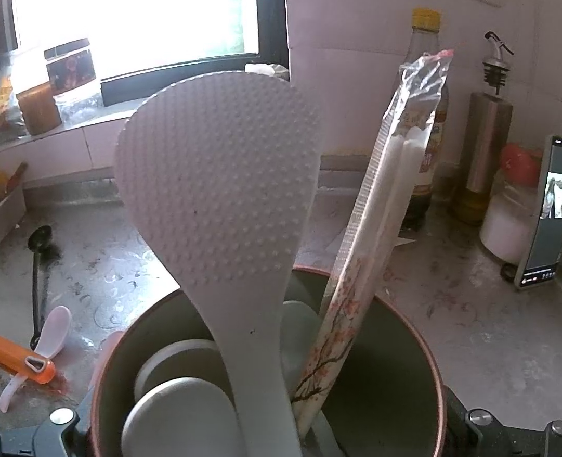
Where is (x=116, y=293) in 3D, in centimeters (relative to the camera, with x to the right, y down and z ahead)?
(-16.5, 6.3, 28.9)

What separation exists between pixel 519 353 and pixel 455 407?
22.4 cm

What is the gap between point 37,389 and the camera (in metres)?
0.190

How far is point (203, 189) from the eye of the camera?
8.3cm

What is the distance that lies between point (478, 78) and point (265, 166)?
0.395 metres

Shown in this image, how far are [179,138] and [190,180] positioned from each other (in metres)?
0.012

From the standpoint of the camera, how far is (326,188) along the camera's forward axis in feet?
1.426

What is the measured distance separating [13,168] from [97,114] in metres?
0.199

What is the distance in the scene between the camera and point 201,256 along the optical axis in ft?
0.278

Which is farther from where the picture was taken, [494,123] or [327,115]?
[327,115]

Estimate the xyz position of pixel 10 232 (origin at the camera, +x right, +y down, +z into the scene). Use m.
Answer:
(-0.450, -0.005, 0.398)

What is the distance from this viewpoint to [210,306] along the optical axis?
8.6cm

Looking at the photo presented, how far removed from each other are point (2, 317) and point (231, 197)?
36.2 centimetres

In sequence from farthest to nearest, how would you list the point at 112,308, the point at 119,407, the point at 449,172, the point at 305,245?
the point at 449,172
the point at 305,245
the point at 112,308
the point at 119,407

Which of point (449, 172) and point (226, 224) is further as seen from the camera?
point (449, 172)

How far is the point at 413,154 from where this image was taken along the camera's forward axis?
0.072 m

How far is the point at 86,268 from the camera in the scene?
322mm

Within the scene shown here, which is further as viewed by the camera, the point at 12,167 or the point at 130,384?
the point at 12,167

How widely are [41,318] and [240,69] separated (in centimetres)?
43.1

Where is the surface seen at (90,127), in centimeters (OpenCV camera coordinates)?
(-27.8, -15.5, 40.0)

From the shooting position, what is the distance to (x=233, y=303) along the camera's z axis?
8.6cm

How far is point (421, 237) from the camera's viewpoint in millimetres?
357

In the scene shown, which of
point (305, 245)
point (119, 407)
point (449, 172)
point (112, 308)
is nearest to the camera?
point (119, 407)
